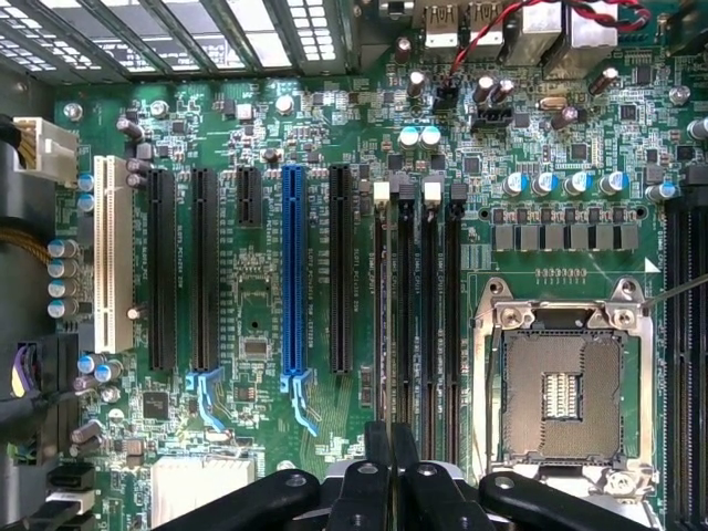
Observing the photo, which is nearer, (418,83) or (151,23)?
(151,23)

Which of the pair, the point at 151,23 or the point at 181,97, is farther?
the point at 181,97

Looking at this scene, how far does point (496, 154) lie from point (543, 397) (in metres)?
0.11

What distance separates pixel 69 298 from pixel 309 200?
4.71 inches

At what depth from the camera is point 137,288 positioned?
0.20m

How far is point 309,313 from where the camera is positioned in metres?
0.20

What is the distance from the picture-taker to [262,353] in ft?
0.65

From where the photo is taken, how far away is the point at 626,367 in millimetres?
187

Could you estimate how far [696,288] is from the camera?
0.18 metres

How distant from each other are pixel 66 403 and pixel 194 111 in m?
0.14

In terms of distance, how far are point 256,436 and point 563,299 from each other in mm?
151

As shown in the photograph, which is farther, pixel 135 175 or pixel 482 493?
pixel 135 175

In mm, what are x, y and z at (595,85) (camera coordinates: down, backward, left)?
(-79, -183, -103)

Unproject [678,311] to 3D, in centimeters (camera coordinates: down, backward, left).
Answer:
(1.7, -18.4, -13.9)

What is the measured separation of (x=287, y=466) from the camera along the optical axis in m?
0.20

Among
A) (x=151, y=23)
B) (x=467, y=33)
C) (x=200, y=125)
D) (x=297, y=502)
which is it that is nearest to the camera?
(x=297, y=502)

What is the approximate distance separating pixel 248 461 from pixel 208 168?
0.434 ft

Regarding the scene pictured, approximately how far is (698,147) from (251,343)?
214 millimetres

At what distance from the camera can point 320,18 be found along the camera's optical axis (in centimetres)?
15.2

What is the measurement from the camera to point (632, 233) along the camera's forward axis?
0.597ft

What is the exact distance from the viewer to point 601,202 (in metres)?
0.19

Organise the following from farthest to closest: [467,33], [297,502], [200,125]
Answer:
[200,125] → [467,33] → [297,502]

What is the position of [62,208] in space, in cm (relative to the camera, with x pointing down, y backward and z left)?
(-2.9, -20.3, 13.7)
